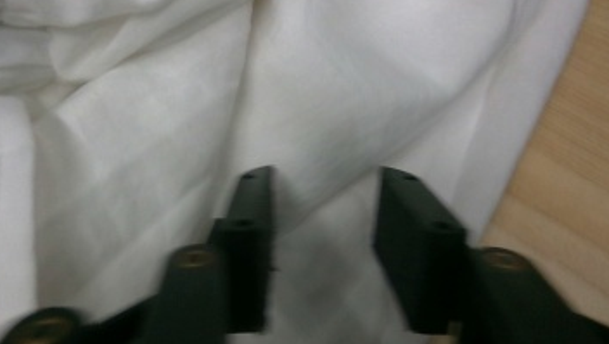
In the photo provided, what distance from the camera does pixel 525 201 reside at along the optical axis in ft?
0.368

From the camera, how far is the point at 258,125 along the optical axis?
11.4 centimetres

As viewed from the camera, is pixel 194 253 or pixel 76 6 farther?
pixel 76 6

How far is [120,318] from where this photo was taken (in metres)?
0.060

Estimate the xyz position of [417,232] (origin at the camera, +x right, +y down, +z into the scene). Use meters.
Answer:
(0.022, 0.012, 0.075)

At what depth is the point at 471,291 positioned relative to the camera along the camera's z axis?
6.8 cm

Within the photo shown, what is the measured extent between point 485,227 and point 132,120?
0.107 meters

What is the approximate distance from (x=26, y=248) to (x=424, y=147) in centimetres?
11.5

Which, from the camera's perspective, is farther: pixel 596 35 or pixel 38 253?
pixel 596 35

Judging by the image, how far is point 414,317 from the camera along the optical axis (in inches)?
2.96

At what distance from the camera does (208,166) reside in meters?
0.109

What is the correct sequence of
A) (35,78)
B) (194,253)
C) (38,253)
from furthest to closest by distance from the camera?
(35,78), (38,253), (194,253)

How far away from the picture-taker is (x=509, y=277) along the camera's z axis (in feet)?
0.212

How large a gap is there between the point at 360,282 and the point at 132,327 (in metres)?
0.058

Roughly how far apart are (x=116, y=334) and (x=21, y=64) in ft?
0.345

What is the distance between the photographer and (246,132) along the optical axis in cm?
11.5

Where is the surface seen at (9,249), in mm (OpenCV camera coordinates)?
(-78, 21, 95)

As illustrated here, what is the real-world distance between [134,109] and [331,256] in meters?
0.075

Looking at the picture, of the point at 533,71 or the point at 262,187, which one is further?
the point at 533,71

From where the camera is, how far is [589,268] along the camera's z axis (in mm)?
117

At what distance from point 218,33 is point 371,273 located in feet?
0.292

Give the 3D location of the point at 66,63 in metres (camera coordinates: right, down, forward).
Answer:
(-0.078, -0.036, 0.121)

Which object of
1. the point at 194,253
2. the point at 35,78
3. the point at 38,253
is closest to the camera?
the point at 194,253
